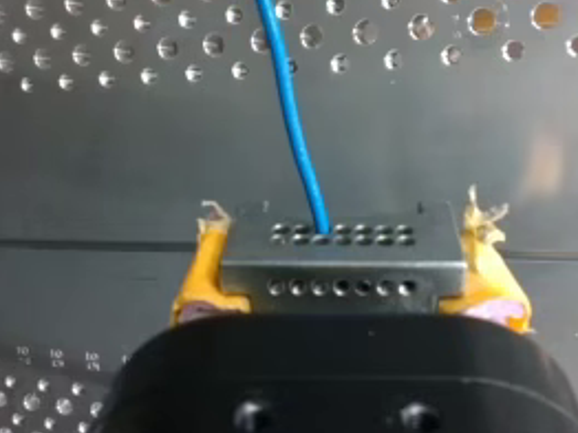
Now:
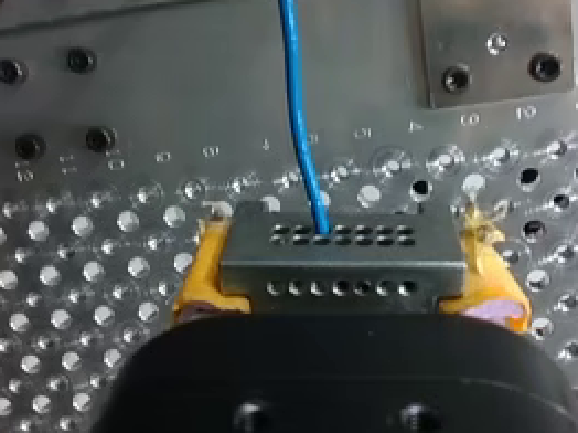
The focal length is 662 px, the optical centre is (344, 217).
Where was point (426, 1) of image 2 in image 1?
out of view
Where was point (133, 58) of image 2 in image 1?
out of view
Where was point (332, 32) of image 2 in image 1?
out of view
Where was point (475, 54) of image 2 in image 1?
out of view
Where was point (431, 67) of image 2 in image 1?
out of view
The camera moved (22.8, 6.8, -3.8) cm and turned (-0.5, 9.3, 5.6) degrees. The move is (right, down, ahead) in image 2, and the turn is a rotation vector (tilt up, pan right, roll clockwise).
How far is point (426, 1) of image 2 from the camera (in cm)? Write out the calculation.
Same point in image 1: out of view, so can't triangulate
Depth ≈ 25.6 cm
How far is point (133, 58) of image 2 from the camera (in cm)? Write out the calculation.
Same point in image 1: out of view, so can't triangulate
Depth ≈ 26.6 cm
